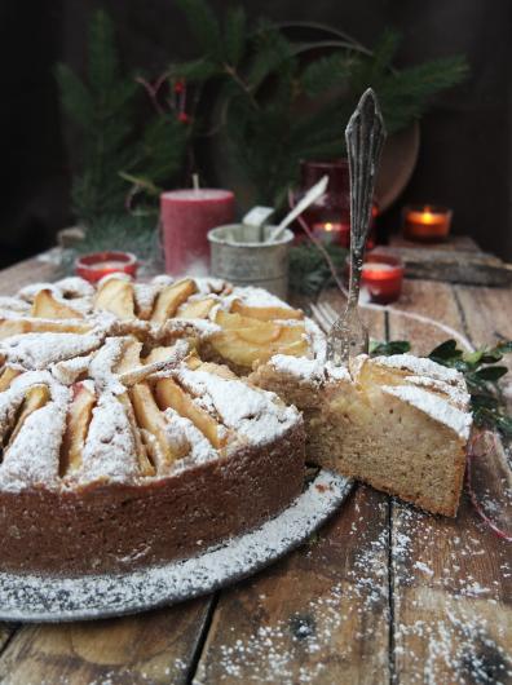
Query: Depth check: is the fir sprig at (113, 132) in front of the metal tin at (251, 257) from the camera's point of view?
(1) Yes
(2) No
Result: 2
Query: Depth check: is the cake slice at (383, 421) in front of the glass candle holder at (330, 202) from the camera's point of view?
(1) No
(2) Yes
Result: 2
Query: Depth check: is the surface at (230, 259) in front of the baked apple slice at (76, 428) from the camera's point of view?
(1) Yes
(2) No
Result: 2
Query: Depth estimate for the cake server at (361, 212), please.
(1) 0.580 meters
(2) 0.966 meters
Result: 1
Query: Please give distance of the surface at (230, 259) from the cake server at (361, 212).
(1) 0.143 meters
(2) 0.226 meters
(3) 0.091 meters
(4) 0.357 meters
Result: 2
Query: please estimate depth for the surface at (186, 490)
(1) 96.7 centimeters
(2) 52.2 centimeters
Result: 2
